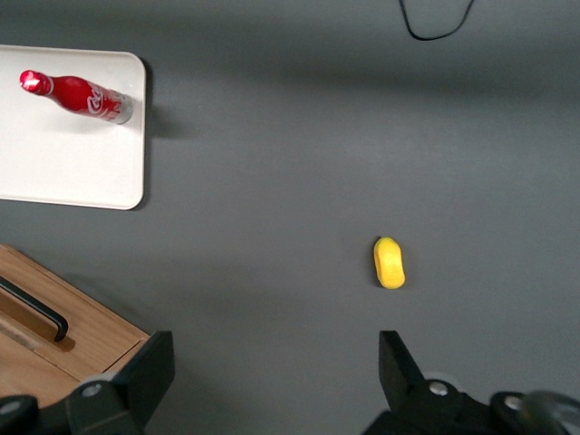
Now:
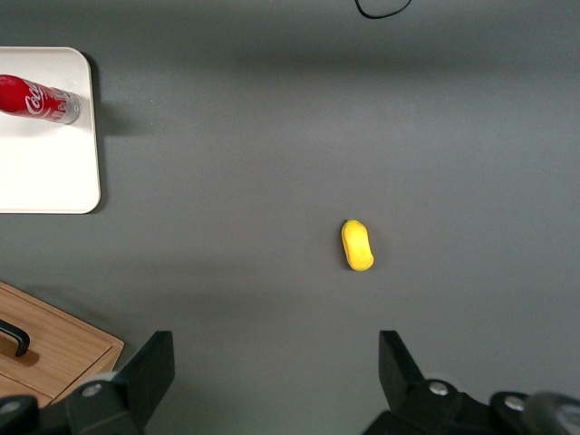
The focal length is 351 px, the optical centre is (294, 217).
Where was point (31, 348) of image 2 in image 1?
[68, 334]
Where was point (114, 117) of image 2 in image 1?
[163, 120]
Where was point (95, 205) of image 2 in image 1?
[137, 202]
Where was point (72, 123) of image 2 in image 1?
[124, 123]
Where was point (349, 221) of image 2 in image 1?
[383, 238]
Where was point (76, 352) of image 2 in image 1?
[108, 342]
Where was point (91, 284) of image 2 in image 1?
[125, 278]
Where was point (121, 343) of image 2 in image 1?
[149, 338]
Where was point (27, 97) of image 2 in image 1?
[89, 97]
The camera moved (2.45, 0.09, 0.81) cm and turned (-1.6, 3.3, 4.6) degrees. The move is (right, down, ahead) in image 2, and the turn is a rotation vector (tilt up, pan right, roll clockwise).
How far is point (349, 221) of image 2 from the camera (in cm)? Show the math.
Same point in image 1: (383, 238)
Lens distortion: small
Corrected for the turn = (383, 238) rotated by (1.6, -3.3, -4.6) degrees = (363, 222)
Parallax in x = 363 − 349 = 14 px
Pixels from centre = 363 − 294 = 69 px
Depth = (focal length × move right − pixels from centre × move ahead) / parallax = (351 × 2.45 − 69 × 0.81) / 14 = (859.95 − 55.89) / 14 = 804.06 / 14 = 57.4 cm
